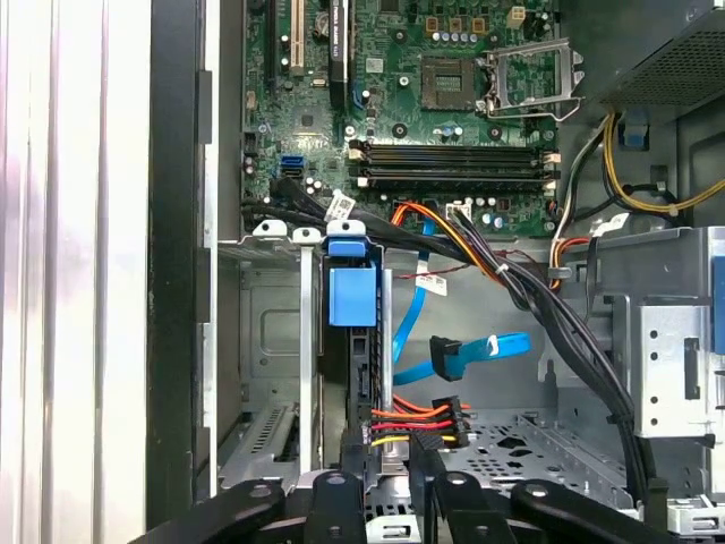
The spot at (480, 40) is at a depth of 14 in.
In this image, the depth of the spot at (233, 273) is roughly 13 in.
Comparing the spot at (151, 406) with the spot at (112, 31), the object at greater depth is the spot at (112, 31).
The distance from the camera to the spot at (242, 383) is 14 in.
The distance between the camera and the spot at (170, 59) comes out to 7 in.
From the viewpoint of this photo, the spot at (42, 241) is 14 in away.
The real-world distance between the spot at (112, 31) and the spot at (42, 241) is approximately 7 in.
